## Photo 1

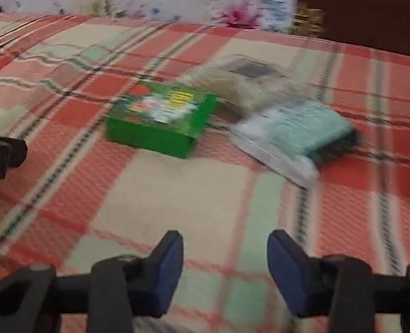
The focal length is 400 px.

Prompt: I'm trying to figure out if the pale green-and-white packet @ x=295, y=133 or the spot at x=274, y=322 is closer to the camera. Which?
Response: The spot at x=274, y=322

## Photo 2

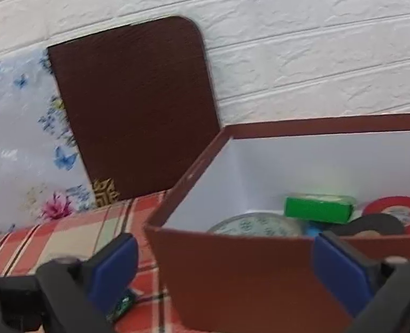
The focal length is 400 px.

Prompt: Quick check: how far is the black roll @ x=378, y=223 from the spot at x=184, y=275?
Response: 15.7 cm

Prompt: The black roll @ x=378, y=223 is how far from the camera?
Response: 29.5 cm

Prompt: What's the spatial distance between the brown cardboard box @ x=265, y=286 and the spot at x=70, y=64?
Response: 39.0 cm

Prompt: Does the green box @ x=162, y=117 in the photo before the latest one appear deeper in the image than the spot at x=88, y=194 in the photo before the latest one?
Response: Yes

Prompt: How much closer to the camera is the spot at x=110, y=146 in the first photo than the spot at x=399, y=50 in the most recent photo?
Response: 29.1 cm

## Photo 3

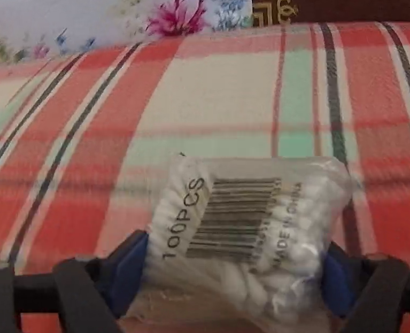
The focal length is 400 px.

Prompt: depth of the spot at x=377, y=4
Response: 27.5 cm

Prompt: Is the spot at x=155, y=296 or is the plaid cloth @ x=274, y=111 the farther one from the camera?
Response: The plaid cloth @ x=274, y=111

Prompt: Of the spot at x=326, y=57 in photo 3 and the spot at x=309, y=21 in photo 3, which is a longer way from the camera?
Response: The spot at x=309, y=21 in photo 3

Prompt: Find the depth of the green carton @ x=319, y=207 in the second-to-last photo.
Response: 33.6 cm

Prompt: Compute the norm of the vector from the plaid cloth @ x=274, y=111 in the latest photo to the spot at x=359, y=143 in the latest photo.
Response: 4.9 cm

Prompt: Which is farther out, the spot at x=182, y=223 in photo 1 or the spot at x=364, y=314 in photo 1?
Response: The spot at x=182, y=223 in photo 1

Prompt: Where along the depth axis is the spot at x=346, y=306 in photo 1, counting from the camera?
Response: 7.2 cm

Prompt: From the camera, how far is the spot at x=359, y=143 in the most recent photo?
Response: 18.2 cm

